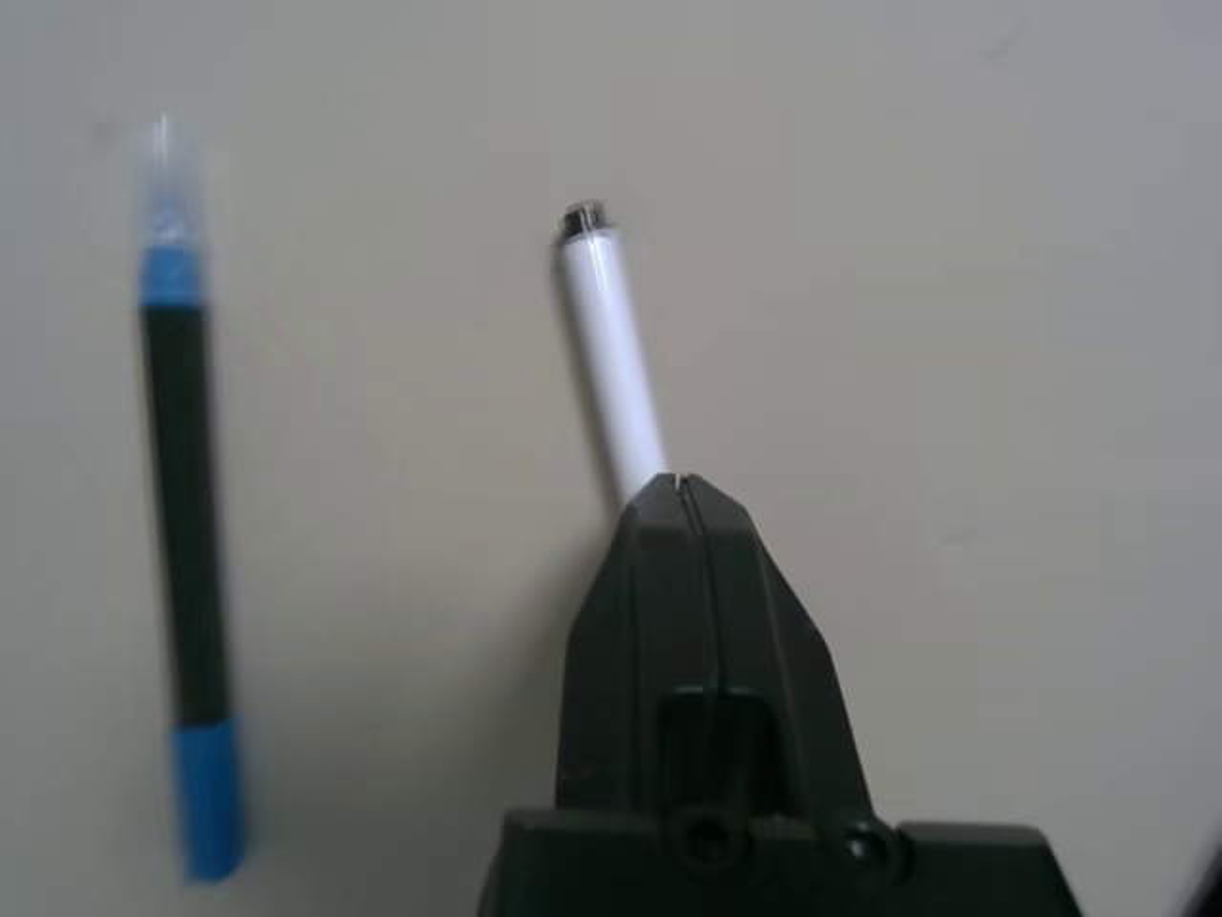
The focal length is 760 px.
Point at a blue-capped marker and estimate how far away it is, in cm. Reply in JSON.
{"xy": [184, 497], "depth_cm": 16.7}
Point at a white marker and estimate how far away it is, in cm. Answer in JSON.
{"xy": [621, 344], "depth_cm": 14.4}
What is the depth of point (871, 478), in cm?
14.5
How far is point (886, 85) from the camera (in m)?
0.138
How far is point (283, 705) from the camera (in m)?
0.170
